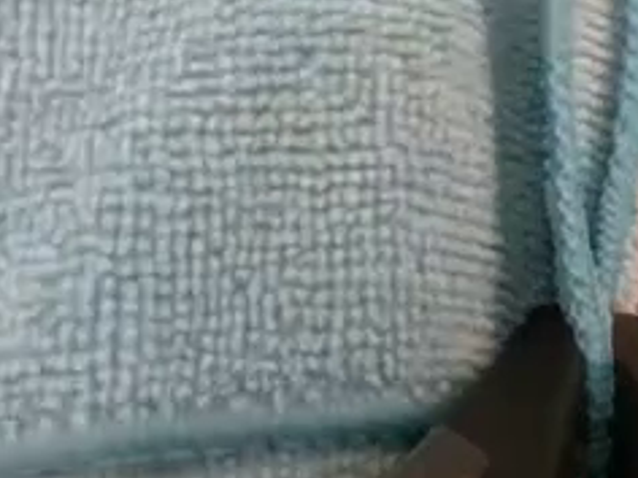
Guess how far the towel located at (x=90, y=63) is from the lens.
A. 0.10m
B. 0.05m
A
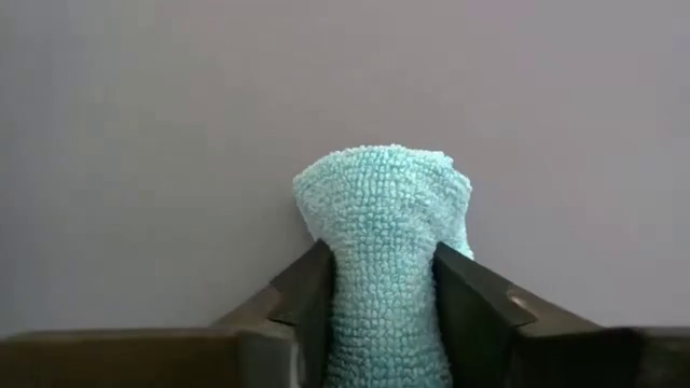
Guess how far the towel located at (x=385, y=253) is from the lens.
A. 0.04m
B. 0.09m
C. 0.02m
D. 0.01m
B
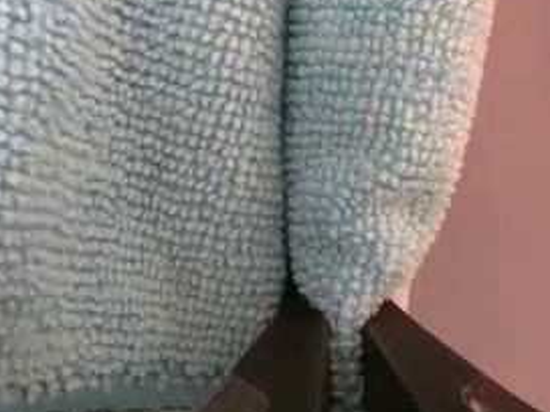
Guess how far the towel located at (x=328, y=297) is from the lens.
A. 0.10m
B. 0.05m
A
